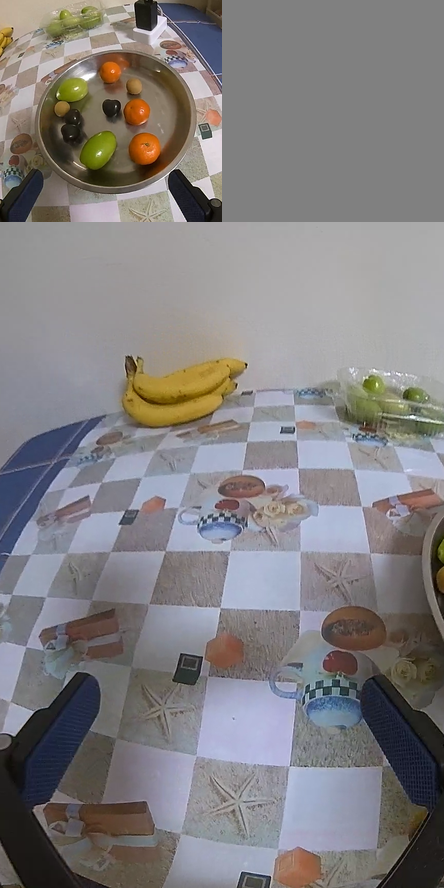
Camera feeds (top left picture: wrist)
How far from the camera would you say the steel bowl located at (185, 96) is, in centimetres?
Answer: around 20.0 centimetres
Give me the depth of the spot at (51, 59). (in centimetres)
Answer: around 33.1 centimetres
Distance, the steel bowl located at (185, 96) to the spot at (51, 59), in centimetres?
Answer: around 29.6 centimetres
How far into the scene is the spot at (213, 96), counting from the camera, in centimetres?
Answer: around 22.4 centimetres
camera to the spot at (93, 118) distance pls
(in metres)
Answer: around 0.233 metres
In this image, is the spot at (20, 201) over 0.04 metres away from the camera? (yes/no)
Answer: yes
